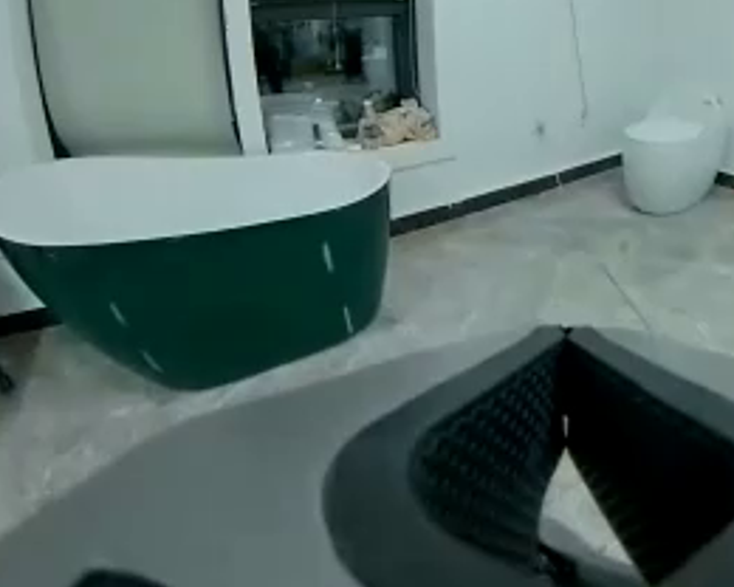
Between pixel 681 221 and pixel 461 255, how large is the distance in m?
1.093

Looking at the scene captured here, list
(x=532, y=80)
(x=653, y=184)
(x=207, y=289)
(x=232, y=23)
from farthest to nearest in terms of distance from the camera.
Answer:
(x=532, y=80)
(x=653, y=184)
(x=232, y=23)
(x=207, y=289)

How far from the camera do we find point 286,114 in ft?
6.336

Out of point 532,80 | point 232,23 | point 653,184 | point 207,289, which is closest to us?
point 207,289

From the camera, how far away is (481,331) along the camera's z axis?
147.7 cm

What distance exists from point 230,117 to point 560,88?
1636 millimetres

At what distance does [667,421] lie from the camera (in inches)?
2.91

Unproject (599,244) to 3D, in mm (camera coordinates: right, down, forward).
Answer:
(995, -167, 1704)

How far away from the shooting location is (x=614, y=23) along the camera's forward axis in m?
1.747

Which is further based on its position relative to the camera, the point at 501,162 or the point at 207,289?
the point at 501,162

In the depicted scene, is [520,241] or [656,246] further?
[520,241]

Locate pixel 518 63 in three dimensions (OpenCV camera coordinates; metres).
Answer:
(0.684, -1.108, 1.797)

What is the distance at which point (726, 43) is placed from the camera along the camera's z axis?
1388 mm

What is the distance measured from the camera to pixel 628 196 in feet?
6.507

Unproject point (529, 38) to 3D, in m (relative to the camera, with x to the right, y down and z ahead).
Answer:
(0.727, -1.231, 1.729)

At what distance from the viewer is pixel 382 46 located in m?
1.855

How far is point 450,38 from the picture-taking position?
1672 mm

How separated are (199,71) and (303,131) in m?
0.513

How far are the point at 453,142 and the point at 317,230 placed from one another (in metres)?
1.018

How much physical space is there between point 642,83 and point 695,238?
3.877ft

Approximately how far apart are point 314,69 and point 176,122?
2.093 ft

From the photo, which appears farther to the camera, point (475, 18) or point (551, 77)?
point (551, 77)

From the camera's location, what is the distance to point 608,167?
2254mm
